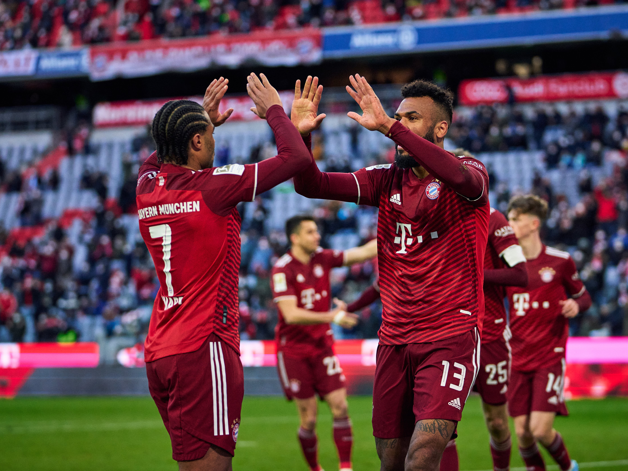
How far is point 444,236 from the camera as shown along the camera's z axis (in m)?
4.65

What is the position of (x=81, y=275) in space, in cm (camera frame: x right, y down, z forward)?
(-759, 131, 2512)

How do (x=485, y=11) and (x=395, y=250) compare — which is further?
(x=485, y=11)

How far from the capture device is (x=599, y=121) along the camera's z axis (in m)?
25.3

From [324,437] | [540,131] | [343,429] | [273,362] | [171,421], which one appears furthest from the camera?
[540,131]

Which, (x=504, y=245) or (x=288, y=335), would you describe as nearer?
(x=504, y=245)

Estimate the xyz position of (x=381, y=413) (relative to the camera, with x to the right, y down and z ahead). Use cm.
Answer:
(41, 109, 468)

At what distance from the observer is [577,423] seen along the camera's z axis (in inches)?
498

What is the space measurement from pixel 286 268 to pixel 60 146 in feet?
92.8

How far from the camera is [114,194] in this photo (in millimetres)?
30300

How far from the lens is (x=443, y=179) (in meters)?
4.27

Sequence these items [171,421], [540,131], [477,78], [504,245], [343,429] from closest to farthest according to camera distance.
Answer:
[171,421] < [504,245] < [343,429] < [540,131] < [477,78]

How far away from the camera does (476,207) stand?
15.2 feet

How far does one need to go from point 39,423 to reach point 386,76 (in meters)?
23.5

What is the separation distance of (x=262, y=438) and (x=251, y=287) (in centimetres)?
993

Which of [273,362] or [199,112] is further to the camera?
[273,362]

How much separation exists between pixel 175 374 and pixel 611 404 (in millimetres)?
13003

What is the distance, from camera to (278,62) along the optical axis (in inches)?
1190

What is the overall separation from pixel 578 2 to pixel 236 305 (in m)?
27.1

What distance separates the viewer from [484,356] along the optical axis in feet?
22.2

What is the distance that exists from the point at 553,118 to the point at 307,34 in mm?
10026

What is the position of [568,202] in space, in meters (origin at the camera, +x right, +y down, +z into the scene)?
(7.86, -1.03, 23.44)

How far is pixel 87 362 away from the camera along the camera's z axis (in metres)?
20.0
